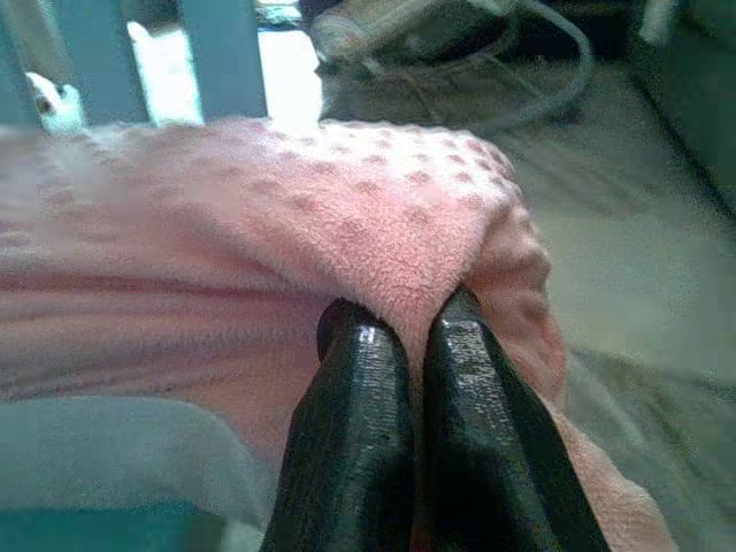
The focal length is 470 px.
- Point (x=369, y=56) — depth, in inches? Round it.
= 40
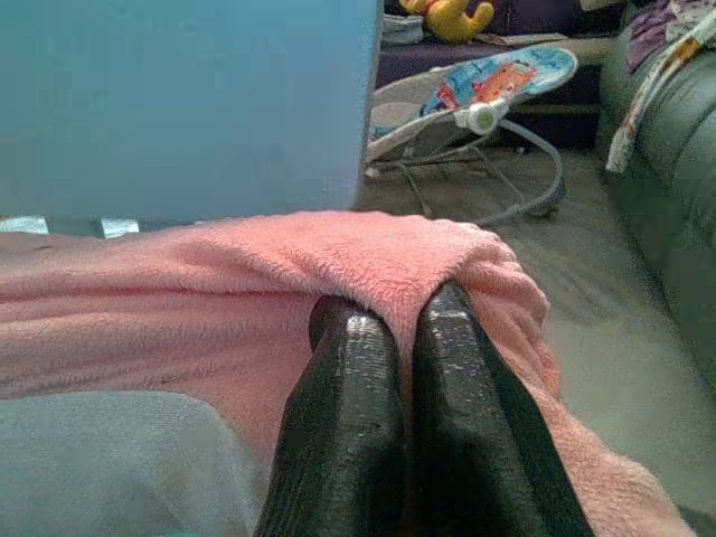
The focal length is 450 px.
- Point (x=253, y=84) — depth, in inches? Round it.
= 12
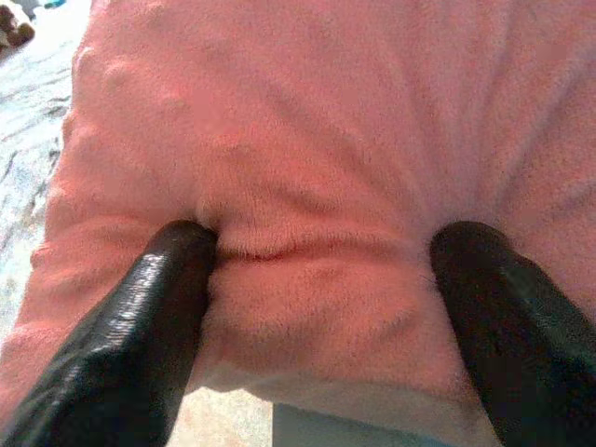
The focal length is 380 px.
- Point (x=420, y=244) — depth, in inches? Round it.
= 4
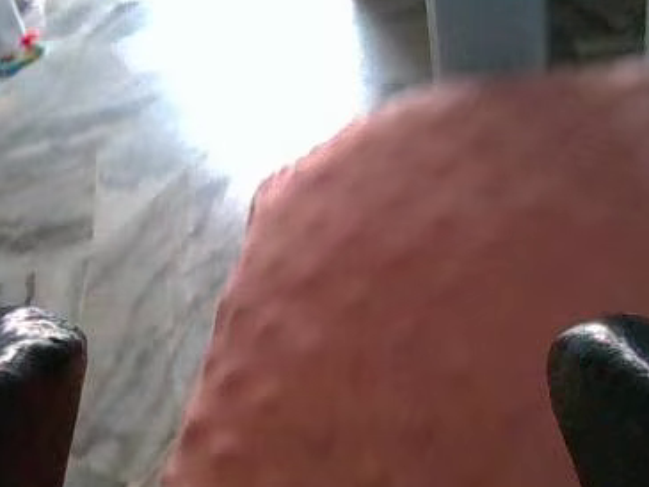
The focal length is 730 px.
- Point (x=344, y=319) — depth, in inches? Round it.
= 8
